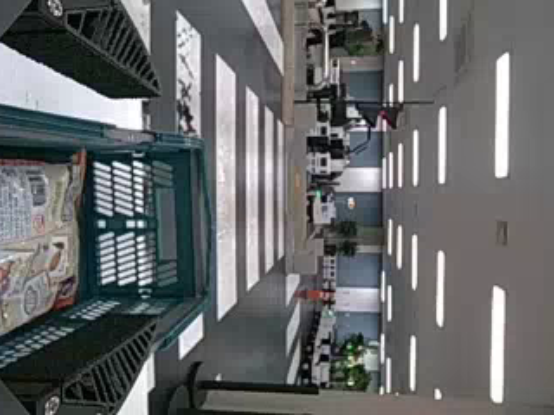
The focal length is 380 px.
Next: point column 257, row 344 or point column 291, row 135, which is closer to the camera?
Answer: Point column 257, row 344
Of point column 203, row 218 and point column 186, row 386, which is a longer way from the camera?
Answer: Point column 186, row 386
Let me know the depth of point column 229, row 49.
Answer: 3.48m
